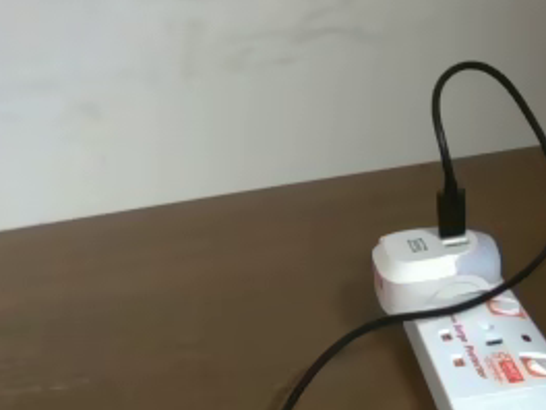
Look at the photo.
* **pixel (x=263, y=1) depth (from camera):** 567 millimeters
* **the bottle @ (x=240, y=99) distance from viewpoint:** not visible
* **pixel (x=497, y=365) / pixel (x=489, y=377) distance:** 10 millimeters
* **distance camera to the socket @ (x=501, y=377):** 316 millimeters
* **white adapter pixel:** (x=418, y=264)
